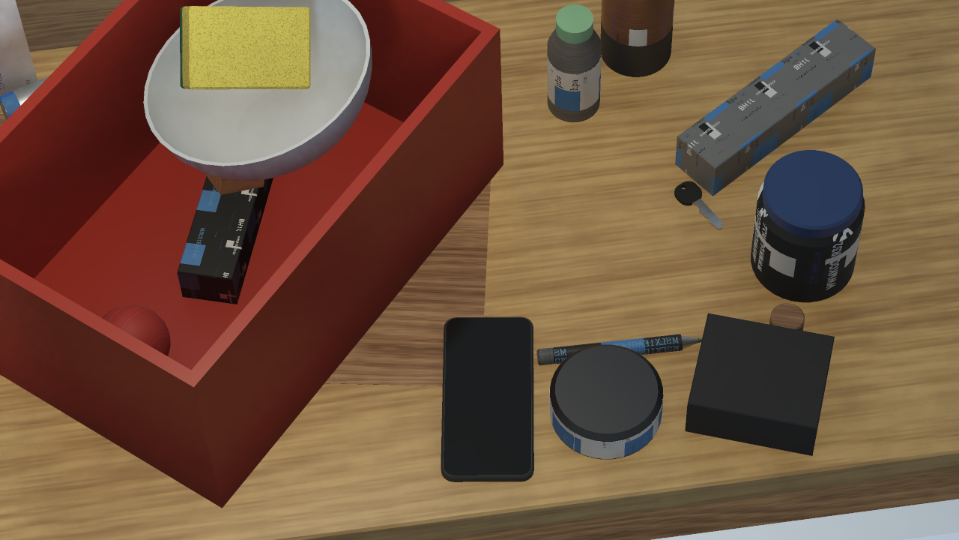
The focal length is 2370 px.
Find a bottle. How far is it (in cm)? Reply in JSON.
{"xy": [574, 65], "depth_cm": 189.8}
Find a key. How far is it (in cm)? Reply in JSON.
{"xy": [695, 199], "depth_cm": 190.6}
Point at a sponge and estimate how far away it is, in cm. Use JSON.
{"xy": [245, 47], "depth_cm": 180.8}
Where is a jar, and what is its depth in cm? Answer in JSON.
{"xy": [808, 226], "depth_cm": 176.9}
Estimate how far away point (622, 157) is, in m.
1.94
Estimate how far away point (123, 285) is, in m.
1.87
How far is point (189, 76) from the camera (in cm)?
179.6
